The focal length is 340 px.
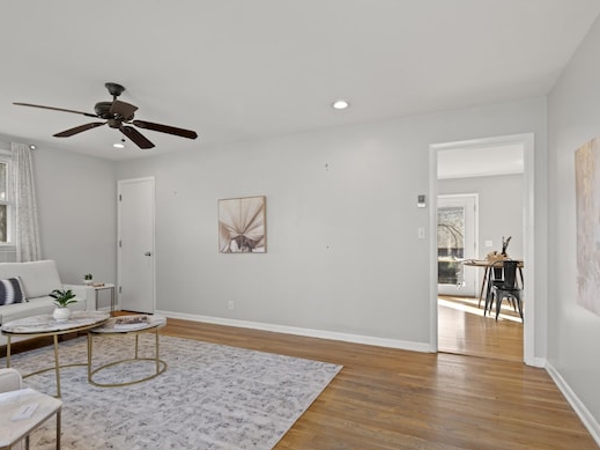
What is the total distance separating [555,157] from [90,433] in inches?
155

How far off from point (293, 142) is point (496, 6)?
8.72ft

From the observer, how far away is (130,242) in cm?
558

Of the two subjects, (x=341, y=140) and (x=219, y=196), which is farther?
(x=219, y=196)

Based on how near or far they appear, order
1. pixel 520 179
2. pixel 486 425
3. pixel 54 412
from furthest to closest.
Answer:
pixel 520 179 > pixel 486 425 > pixel 54 412

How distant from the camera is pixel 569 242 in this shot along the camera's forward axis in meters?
2.45

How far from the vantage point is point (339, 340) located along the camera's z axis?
12.9ft

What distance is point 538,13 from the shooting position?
6.53 feet

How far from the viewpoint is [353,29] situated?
2172 mm

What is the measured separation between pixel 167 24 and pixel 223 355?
284 cm

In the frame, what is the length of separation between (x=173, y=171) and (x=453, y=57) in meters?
4.08

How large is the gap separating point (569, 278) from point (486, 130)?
1.61 meters

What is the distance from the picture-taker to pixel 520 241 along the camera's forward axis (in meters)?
6.45

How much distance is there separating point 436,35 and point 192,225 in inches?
156

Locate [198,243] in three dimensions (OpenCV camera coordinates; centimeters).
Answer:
(-148, 27, 501)

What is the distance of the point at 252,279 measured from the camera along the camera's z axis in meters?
4.56

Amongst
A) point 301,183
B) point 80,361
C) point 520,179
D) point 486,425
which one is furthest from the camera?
point 520,179

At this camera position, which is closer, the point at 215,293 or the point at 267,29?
the point at 267,29

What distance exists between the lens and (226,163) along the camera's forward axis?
4774mm

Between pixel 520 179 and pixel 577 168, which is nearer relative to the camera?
pixel 577 168

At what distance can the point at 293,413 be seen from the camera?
7.49ft

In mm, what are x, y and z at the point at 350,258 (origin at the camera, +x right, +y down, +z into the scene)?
(592, 391, 3935)

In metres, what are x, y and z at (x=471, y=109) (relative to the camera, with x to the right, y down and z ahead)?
(1.72, -1.16, 3.41)
